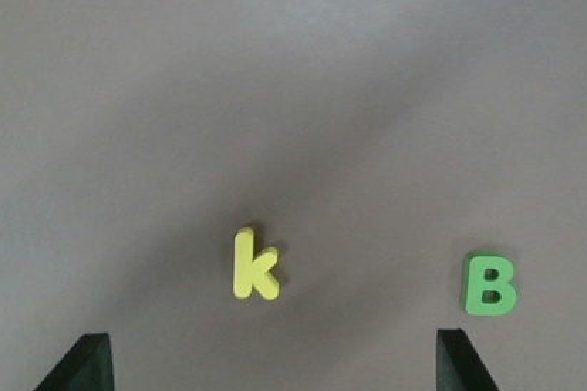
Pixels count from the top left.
Would the left-right distance between the chunky bright green toy letter located at (489, 296) and the yellow letter located at (253, 268) start shrinking if the chunky bright green toy letter located at (489, 296) rolled toward the left of the picture?
yes
Going to the yellow letter located at (253, 268) after the chunky bright green toy letter located at (489, 296), would the gripper head left or right?
left
